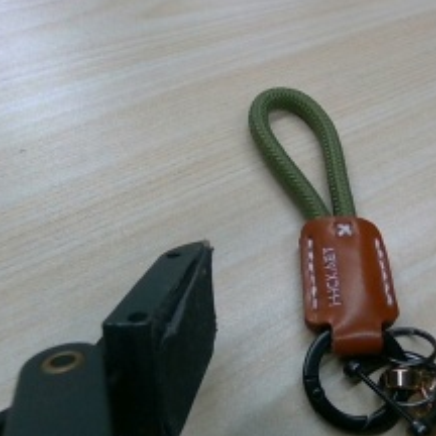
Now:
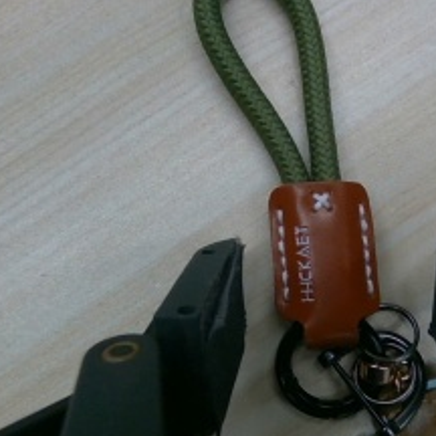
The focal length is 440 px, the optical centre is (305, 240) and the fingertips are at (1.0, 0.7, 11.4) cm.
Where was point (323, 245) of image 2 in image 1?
[347, 261]
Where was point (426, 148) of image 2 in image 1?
[423, 216]
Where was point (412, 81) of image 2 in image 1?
[407, 173]
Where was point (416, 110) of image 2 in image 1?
[412, 190]
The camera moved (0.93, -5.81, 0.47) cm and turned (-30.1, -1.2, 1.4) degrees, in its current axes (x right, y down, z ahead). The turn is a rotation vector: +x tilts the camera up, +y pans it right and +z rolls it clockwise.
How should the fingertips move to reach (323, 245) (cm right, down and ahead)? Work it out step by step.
Same point in image 1: (347, 261)
Lens distortion: small
With the camera's turn undone = (347, 261) rotated by (30.1, 1.2, -1.4) degrees = (360, 11)
Disparity in y = 11 − 245 = -234 px
Pixels from centre = 11 − 240 = -229 px
Depth = (focal length × move down − pixels from centre × move ahead) / disparity = (440 × (-5.81) − (-229) × 0.47) / (-234) = (-2556.4 − (-107.63)) / (-234) = -2448.77 / (-234) = 10.5 cm
Right of the camera = (x − centre x) × depth / focal length = (323 − 305) × 10.5 / 440 = 0.4 cm
Down from the camera = (y − centre y) × depth / focal length = (245 − 240) × 10.5 / 440 = 0.1 cm
Offset = (right, down, depth) − fingertips = (0.4, 0.1, 10.5) − (1.0, 0.7, 11.4) = (-0.6, -0.6, -0.9) cm
If I closed now, would that point be between the fingertips? yes
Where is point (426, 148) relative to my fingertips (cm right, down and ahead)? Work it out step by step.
Same point in image 1: (423, 216)
Lens distortion: small
With the camera's turn undone = (423, 216) rotated by (30.1, 1.2, -1.4) degrees = (453, -53)
Disparity in y = -53 − 148 = -201 px
Pixels from centre = -53 − 240 = -293 px
Depth = (focal length × move down − pixels from centre × move ahead) / disparity = (440 × (-5.81) − (-293) × 0.47) / (-201) = (-2556.4 − (-137.71)) / (-201) = -2418.69 / (-201) = 12.0 cm
Right of the camera = (x − centre x) × depth / focal length = (426 − 305) × 12.0 / 440 = 3.3 cm
Down from the camera = (y − centre y) × depth / focal length = (148 − 240) × 12.0 / 440 = -2.5 cm
Offset = (right, down, depth) − fingertips = (3.3, -2.5, 12.0) − (1.0, 0.7, 11.4) = (2.3, -3.2, 0.6) cm
If I closed now, would that point be between the fingertips? no
